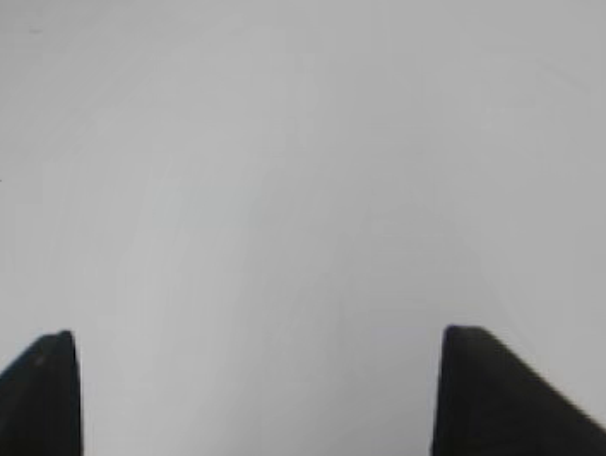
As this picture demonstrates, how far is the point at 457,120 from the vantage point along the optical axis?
43.7 cm

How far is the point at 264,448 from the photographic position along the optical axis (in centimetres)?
34.1

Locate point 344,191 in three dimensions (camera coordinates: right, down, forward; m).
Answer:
(0.020, -0.018, 0.410)

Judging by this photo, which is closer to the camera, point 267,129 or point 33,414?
point 33,414

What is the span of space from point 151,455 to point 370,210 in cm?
15.2

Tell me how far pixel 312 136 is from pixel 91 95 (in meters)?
0.12

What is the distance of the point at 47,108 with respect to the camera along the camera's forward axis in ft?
1.40

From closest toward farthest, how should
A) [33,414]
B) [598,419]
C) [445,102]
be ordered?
[33,414] → [598,419] → [445,102]

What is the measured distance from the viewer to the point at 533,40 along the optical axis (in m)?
0.47

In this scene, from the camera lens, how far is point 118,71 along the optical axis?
44.4 cm

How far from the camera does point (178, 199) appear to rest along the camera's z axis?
1.320 feet

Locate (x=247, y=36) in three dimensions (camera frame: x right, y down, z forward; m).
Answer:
(-0.031, -0.106, 0.462)

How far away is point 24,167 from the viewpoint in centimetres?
40.6

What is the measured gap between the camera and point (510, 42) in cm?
47.0

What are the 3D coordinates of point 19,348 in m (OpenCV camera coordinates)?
(-0.121, 0.052, 0.357)

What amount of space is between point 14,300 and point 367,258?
0.525ft

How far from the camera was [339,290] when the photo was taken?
1.249 feet

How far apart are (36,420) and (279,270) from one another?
0.29m

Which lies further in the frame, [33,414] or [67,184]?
[67,184]

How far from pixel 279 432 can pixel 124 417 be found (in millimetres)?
64

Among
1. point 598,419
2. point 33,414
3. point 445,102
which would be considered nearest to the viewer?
point 33,414

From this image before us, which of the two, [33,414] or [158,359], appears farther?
[158,359]

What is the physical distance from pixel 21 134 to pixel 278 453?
0.674 feet
